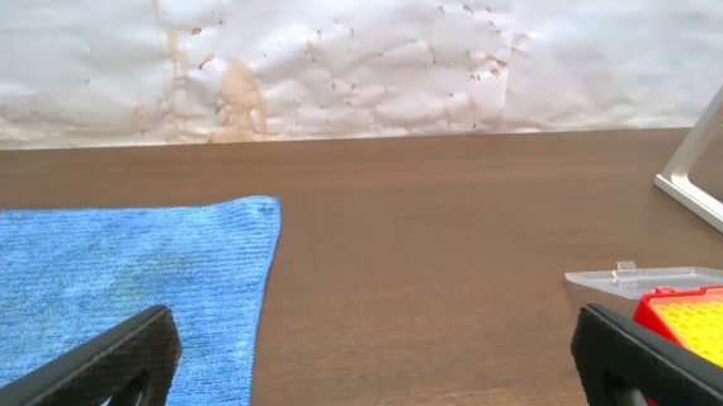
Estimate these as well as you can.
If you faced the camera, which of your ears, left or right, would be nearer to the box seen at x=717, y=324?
left
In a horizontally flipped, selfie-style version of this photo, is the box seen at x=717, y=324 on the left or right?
left
